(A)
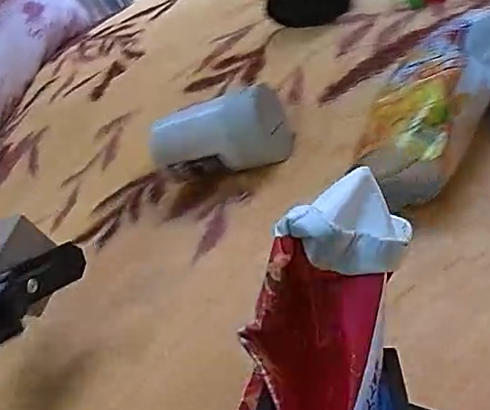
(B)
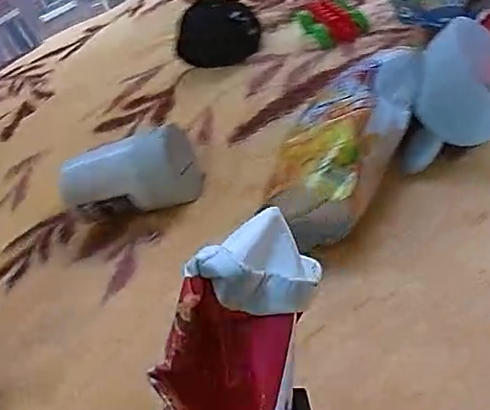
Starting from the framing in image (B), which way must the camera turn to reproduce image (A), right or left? left
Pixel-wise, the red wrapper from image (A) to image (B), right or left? left
